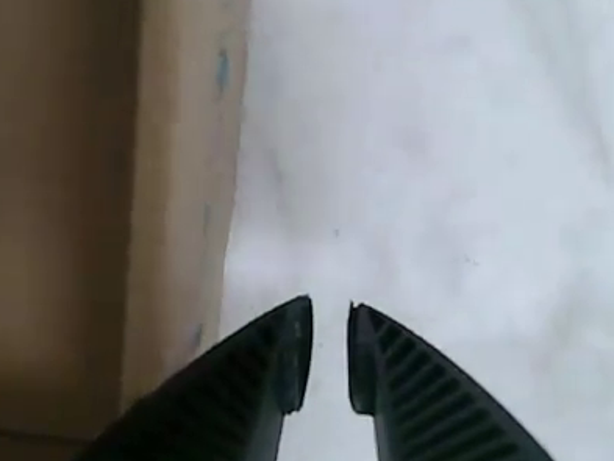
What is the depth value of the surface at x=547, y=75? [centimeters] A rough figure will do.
16 centimeters
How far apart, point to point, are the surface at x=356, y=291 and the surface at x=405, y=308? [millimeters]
13 millimeters
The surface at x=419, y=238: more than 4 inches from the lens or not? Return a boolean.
True
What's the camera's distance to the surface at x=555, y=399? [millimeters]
173 millimeters
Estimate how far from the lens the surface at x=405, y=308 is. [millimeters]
171 millimeters
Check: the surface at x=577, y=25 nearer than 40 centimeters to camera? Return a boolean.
True
